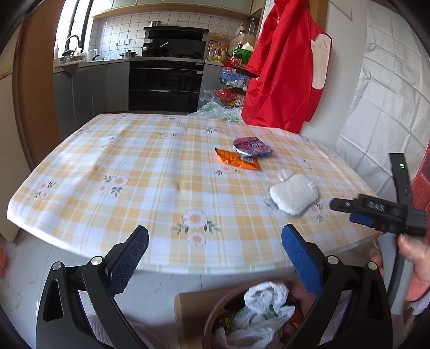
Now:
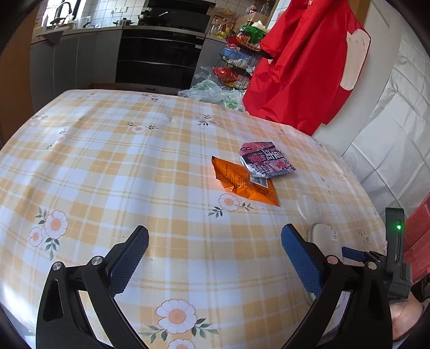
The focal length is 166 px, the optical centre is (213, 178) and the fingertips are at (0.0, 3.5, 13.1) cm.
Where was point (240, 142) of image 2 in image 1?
[235, 140]
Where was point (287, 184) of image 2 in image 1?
[269, 162]
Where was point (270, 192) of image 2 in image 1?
[254, 164]
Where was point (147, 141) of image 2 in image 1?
[173, 142]
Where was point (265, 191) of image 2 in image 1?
[250, 164]
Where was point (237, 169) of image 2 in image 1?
[232, 154]
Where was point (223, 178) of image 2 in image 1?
[222, 157]
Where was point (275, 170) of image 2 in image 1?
[257, 151]
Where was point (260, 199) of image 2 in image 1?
[247, 167]
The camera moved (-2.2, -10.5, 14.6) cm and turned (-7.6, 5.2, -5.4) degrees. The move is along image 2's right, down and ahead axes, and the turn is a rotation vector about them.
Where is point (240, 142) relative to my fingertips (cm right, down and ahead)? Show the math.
Match in image 1: (235, 140)
Lens distortion: small
With the camera's turn undone = (235, 140) rotated by (7.6, -5.2, 5.4) degrees = (225, 118)
Disparity in y = 118 − 142 = -24 px
Pixels from centre = 118 − 178 = -60 px
Depth = (focal length × move down − pixels from centre × move ahead) / disparity = (166 × (-10.5) − (-60) × 14.6) / (-24) = (-1743 − (-876)) / (-24) = -867 / (-24) = 36.1 cm
Right of the camera ≈ 6.0 cm
Down from the camera ≈ -8.0 cm
Offset = (right, down, depth) − fingertips = (6.0, -8.0, 36.1) − (0.0, 3.5, 13.1) = (6.0, -11.5, 23.0) cm
Would closing now pinch that exact spot? no
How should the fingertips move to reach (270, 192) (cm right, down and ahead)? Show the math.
Match in image 1: (254, 164)
Lens distortion: small
With the camera's turn undone = (254, 164) rotated by (7.6, -5.2, 5.4) degrees = (241, 145)
Disparity in y = 145 − 192 = -47 px
Pixels from centre = 145 − 178 = -33 px
Depth = (focal length × move down − pixels from centre × move ahead) / disparity = (166 × (-10.5) − (-33) × 14.6) / (-47) = (-1743 − (-481.8)) / (-47) = -1261.2 / (-47) = 26.8 cm
Right of the camera ≈ 9.5 cm
Down from the camera ≈ 2.4 cm
Offset = (right, down, depth) − fingertips = (9.5, 2.4, 26.8) − (0.0, 3.5, 13.1) = (9.5, -1.1, 13.7) cm
Would closing now pinch that exact spot? no
